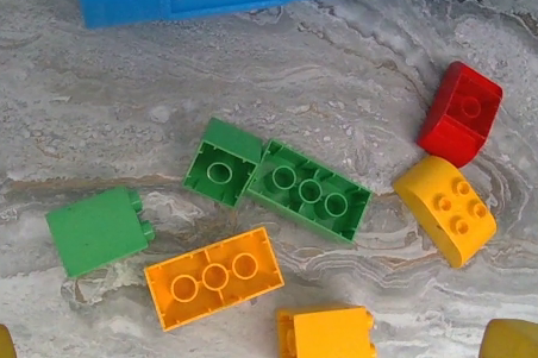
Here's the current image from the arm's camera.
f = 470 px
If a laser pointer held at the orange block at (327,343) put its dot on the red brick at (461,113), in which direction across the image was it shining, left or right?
Right
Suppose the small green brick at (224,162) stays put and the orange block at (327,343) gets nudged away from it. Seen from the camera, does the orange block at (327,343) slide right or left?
Right
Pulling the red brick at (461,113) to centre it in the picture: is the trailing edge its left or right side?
Right
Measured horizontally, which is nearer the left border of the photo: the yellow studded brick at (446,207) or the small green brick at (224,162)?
The small green brick
